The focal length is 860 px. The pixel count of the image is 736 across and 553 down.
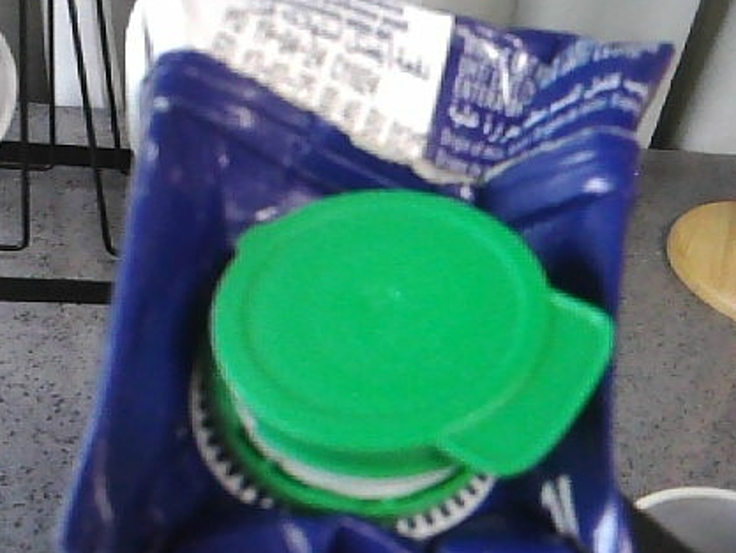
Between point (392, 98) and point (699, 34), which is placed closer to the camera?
point (392, 98)

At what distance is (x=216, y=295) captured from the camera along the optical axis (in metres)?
0.08

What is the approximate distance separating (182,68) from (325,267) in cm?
2.2

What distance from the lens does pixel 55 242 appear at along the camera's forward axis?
0.46 metres

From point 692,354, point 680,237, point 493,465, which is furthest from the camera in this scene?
point 680,237

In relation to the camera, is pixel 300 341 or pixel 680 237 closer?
pixel 300 341

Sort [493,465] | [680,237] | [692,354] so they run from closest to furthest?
[493,465] → [692,354] → [680,237]

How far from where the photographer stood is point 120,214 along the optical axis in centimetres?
48.3

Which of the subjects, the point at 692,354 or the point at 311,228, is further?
the point at 692,354

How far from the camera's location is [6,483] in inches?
13.46

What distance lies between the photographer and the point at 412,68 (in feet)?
0.28

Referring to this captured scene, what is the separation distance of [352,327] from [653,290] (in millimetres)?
463

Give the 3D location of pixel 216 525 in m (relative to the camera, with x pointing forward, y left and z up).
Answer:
(0.074, 0.013, -0.021)

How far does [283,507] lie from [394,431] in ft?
0.04

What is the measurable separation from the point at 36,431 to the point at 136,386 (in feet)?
1.05

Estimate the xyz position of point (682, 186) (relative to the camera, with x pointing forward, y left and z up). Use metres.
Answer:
(0.601, -0.219, 0.063)

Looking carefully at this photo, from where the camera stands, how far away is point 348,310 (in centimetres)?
7.3

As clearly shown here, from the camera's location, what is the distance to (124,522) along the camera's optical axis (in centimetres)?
7.0

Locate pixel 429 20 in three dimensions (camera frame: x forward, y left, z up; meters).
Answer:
(0.086, -0.006, 0.026)

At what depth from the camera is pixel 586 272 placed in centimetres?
7.8

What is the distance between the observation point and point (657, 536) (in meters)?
0.09

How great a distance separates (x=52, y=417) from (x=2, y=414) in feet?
0.07

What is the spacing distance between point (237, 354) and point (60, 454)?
0.31 m
